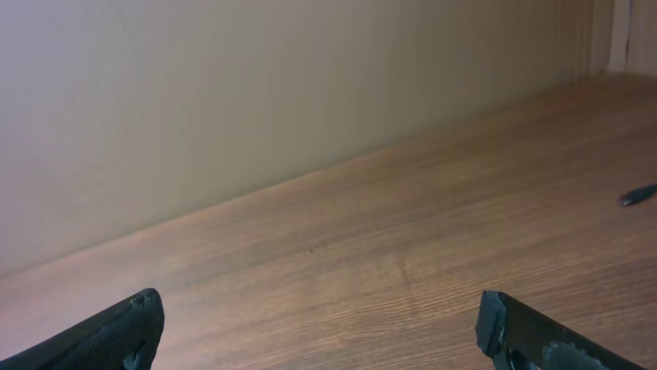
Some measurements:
- Along the viewing direction, how far away is the spot at pixel [198, 132], in cm?
- Depth: 60.9 cm.
- Say how much deeper the spot at pixel [144, 189] sits than the spot at pixel [65, 319]. Answer in cm.
- About 16.7 cm further away.
- If you measured from the camera, would the spot at pixel [33, 178] or the spot at pixel [541, 290] be closer?
- The spot at pixel [541, 290], it seems.
